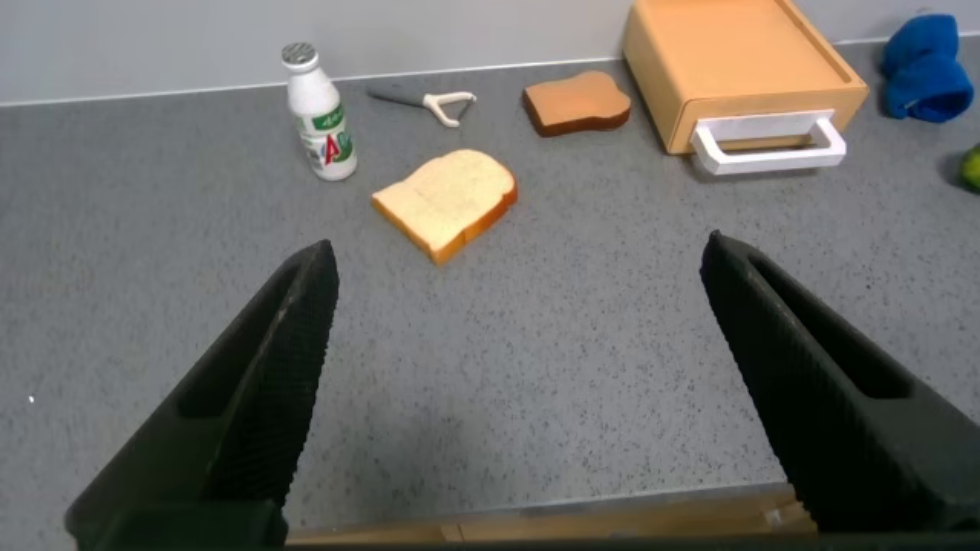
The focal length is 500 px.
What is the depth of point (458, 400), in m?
0.407
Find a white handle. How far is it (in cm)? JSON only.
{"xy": [812, 123], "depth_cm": 53.5}
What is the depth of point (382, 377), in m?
0.421
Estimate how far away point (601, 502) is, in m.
0.360
